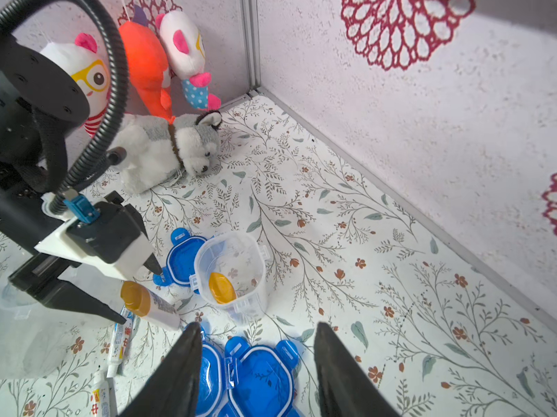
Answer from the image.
Does the surface at column 395, row 357 appear closer to the camera than the surface at column 61, row 80 in this picture? Yes or no?
=> no
Does the surface at column 296, row 79 appear closer to the camera than the surface at column 169, row 30 in this picture? Yes or no?
=> no
Distance between the surface at column 296, row 79 and the surface at column 183, row 196 please
I need it in millimetres. Roughly is fine.
=> That's roughly 394 mm.
Depth reading at the surface at column 193, row 203 (millimetres)? Roughly is fine.
=> The depth is 472 mm.
Compute the norm of the vector from the surface at column 61, row 80 to the surface at column 224, row 167. I need it in millimetres. Roughly is fine.
=> Somewhere around 364 mm.
Please report the distance between the lens and the surface at column 224, row 167. I need it in millimetres. Roughly is fine.
=> Looks like 526 mm.
please estimate depth for the surface at column 183, row 196
I need it in millimetres. Roughly is fine.
=> It's about 482 mm away.
How far is the surface at column 193, row 203 from the surface at column 169, row 30 (millimetres)? Roughly is fine.
=> About 330 mm, straight-line.
